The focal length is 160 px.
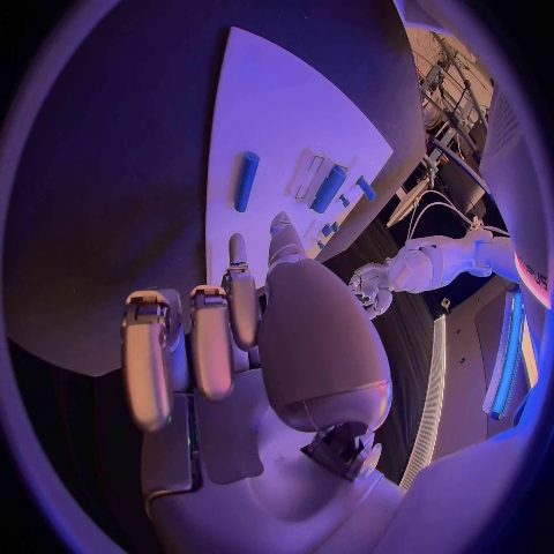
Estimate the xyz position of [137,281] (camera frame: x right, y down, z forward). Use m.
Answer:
(-0.162, 0.005, 0.145)

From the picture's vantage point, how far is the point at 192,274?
0.20 m

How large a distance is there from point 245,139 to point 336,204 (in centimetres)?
23.7

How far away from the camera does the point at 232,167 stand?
12.3 cm

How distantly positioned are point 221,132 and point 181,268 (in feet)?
0.47

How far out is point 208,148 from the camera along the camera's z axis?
10.1 cm

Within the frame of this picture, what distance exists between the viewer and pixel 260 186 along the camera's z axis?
6.21 inches

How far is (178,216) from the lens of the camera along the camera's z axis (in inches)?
5.09

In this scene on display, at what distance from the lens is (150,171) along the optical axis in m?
0.09

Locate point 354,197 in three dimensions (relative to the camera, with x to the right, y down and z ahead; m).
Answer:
(0.192, -0.147, 0.316)

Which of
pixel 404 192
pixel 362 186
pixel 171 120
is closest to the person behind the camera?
pixel 171 120

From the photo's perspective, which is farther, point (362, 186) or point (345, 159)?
point (362, 186)

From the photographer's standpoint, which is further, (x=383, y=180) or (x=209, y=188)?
(x=383, y=180)

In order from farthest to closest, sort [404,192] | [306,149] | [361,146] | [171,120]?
1. [404,192]
2. [361,146]
3. [306,149]
4. [171,120]

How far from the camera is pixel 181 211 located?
5.05 inches

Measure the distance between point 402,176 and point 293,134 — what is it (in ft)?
1.91

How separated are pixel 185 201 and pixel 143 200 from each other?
0.125 feet

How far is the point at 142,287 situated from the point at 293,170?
21.9 cm

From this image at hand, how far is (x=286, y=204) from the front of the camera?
0.684ft

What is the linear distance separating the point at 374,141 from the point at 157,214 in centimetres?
31.6

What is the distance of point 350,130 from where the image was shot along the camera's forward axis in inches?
5.97

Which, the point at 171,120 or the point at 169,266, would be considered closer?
the point at 171,120

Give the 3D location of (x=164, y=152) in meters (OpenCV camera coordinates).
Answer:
(-0.079, -0.072, 0.083)
